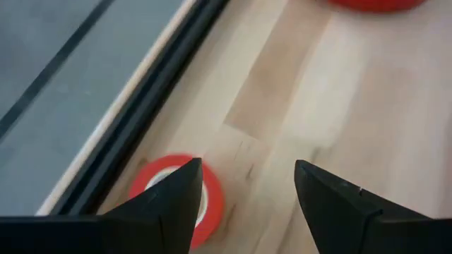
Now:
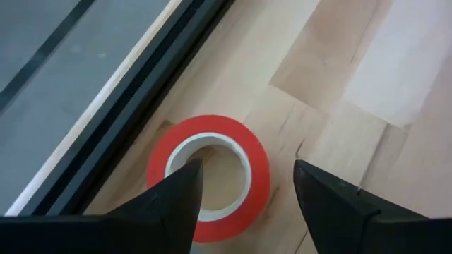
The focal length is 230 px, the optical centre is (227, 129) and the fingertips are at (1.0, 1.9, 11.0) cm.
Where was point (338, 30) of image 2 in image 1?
[276, 72]
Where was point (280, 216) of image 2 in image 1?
[237, 230]
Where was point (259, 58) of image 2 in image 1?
[215, 101]
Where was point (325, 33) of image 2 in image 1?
[267, 76]
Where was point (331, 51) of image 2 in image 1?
[272, 90]
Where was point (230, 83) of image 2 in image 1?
[193, 124]
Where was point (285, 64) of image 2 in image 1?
[235, 105]
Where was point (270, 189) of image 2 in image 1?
[225, 209]
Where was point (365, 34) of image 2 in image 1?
[297, 74]
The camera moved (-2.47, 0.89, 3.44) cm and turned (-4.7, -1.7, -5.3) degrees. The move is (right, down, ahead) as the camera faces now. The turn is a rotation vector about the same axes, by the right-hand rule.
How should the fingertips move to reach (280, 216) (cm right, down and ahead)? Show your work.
Same point in image 1: (237, 230)
Lens distortion: small
Without the rotation = (237, 230) rotated by (4.7, 1.7, 5.3) degrees = (235, 209)
Shift in x = 235 - 280 = -45 px
Pixels from centre = 235 - 227 = 8 px
Depth = (focal length * move right - pixels from centre * move ahead) / shift = (230 * (-2.47) - 8 * 3.44) / (-45) = (-568.1 - 27.52) / (-45) = -595.62 / (-45) = 13.2 cm
Right of the camera = (x - centre x) * depth / focal length = (280 - 227) * 13.2 / 230 = 3.0 cm
Down from the camera = (y - centre y) * depth / focal length = (216 - 129) * 13.2 / 230 = 5.0 cm
From the fingertips = (right, down, depth) - fingertips = (3.0, 5.0, 13.2) - (1.0, 1.9, 11.0) = (2.0, 3.1, 2.2) cm
Would closing now pinch that exact spot? no
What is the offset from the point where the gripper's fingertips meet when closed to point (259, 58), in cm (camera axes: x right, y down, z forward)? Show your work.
Same point in image 1: (215, 101)
Lens distortion: small
Without the rotation = (215, 101) rotated by (4.7, 1.7, 5.3) degrees = (225, 81)
Shift in x = 225 - 259 = -34 px
Pixels from centre = 225 - 227 = -2 px
Depth = (focal length * move right - pixels from centre * move ahead) / shift = (230 * (-2.47) - (-2) * 3.44) / (-34) = (-568.1 - (-6.88)) / (-34) = -561.22 / (-34) = 16.5 cm
Right of the camera = (x - centre x) * depth / focal length = (259 - 227) * 16.5 / 230 = 2.3 cm
Down from the camera = (y - centre y) * depth / focal length = (58 - 129) * 16.5 / 230 = -5.1 cm
From the fingertips = (right, down, depth) - fingertips = (2.3, -5.1, 16.5) - (1.0, 1.9, 11.0) = (1.3, -7.0, 5.5) cm
Would closing now pinch that exact spot? no
